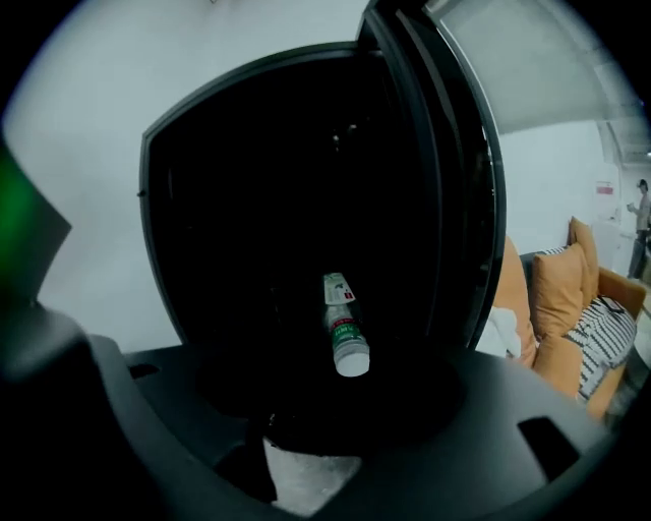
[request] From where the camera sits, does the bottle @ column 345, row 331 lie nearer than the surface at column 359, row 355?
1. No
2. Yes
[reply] 1
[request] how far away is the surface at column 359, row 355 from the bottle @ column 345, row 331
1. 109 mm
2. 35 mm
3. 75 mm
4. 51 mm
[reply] 2
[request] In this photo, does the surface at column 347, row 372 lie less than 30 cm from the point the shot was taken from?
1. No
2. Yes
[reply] 2
